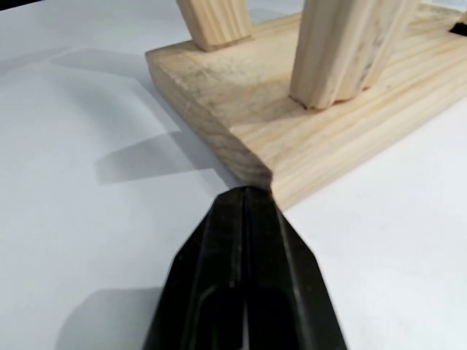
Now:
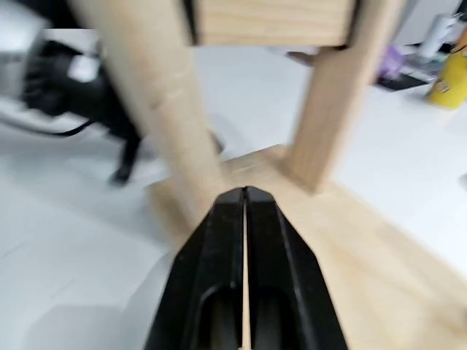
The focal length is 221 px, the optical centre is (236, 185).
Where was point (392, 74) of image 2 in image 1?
out of view
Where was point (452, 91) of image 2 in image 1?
out of view
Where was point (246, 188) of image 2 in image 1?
on the gripper
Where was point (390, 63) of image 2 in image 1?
out of view
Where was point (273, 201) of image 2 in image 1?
on the gripper
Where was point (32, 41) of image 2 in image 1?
out of view
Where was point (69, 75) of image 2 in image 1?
out of view
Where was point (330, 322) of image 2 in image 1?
on the gripper
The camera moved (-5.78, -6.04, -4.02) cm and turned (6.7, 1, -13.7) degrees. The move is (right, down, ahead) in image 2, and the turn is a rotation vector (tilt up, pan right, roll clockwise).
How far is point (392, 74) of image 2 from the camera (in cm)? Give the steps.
Match in image 1: out of view, so can't triangulate
Depth by eye ≈ 54.6 cm
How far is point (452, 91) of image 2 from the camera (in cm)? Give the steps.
Match in image 1: out of view, so can't triangulate
Depth by eye ≈ 44.6 cm
